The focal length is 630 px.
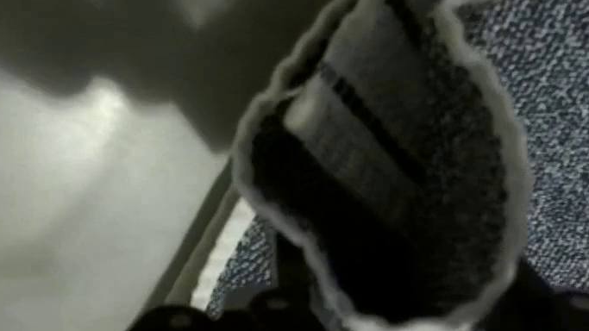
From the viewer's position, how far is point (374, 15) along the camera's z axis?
15.6 cm

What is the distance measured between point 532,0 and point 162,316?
0.127m

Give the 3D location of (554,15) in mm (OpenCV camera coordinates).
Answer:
(71, -41, 177)

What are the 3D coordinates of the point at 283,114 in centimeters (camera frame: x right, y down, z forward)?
(-0.3, -1.3, 15.9)

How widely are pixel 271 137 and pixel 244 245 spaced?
50mm

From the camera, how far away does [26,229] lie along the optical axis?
181mm

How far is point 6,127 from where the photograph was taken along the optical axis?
0.164 meters

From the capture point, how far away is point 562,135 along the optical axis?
20.2 cm

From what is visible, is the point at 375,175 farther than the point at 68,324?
No

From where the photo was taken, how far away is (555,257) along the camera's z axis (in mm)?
231

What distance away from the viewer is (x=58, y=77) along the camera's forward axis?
0.163 metres

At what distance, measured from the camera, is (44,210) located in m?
0.180

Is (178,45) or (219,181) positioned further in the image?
(219,181)

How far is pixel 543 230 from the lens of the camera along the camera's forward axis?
0.222 m

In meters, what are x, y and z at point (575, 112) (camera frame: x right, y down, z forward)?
(0.087, -0.016, 0.198)

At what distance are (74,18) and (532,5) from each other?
0.391 feet

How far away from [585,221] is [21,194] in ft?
0.617

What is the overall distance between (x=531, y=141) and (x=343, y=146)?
0.071m

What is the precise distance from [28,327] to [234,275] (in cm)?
6.8

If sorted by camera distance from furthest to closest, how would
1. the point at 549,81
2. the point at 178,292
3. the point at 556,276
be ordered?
the point at 556,276, the point at 178,292, the point at 549,81

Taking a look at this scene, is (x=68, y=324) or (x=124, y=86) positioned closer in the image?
(x=124, y=86)

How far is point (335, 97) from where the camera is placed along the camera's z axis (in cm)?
15.7

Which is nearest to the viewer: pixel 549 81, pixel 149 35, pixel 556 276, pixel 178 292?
pixel 149 35
